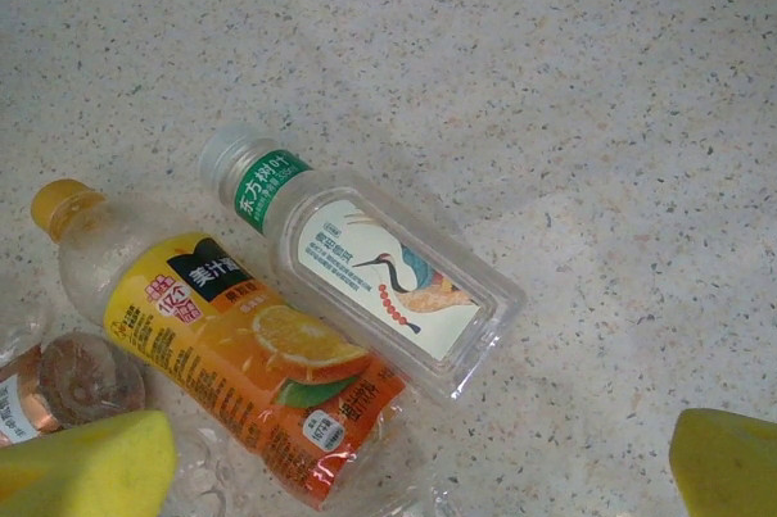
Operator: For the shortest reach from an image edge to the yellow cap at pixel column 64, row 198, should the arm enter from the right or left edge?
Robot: left
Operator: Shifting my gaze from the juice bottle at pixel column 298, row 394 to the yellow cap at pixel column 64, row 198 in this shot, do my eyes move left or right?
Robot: left
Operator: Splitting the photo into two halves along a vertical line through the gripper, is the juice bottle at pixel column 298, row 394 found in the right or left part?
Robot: left
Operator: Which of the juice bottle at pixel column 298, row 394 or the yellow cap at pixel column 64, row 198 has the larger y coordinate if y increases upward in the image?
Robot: the yellow cap
